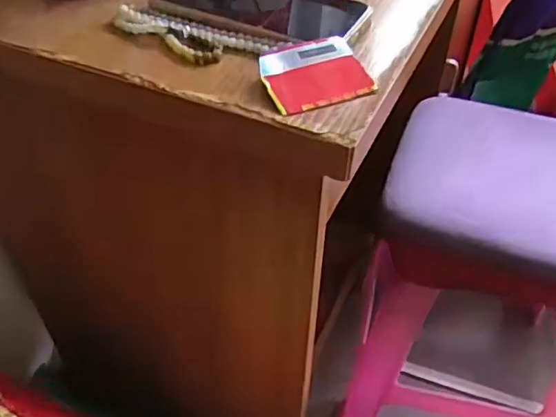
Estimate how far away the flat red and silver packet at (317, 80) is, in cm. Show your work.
Edges: (265, 88), (360, 62)
True size ≈ 5.8 cm
Size in the image = √((360 − 265)² + (88 − 62)²) = 98 px
Focal length ≈ 550 px
Distance from the camera = focal length × true size ÷ size in the image = 550 × 5.8 ÷ 98 = 32.6 cm
